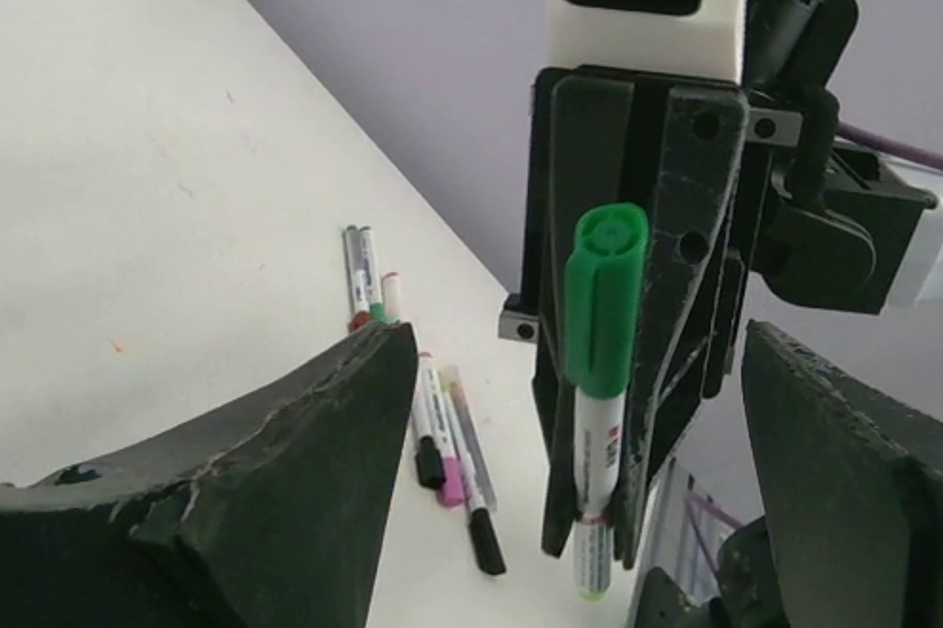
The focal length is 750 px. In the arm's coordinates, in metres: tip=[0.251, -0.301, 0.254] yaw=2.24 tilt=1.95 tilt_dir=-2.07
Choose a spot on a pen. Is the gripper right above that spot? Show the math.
Pen: pixel (604, 269)
Where the gripper would land: below the picture
Offset right in the picture ≈ -0.011 m
Offset up in the picture ≈ -0.021 m, ignoring height (the point only appears above the landing spot because of the viewpoint)
Picture right, in the arm's axes = (cos(yaw), sin(yaw)) = (cos(2.24), sin(2.24)) = (-0.620, 0.784)
Picture up, in the arm's axes = (-sin(yaw), cos(yaw)) = (-0.784, -0.620)
Move = offset right × picture right + offset up × picture up = -0.011 × (-0.620, 0.784) + (-0.021) × (-0.784, -0.620) = (0.023, 0.004) m
Goal = tip + move = (0.251, -0.301) + (0.023, 0.004) = (0.274, -0.297) m
Distance to move = √(0.023² + 0.004²) = 0.023 m
Lined up (within 0.02 m)? 0.023 ≥ 0.02, so no
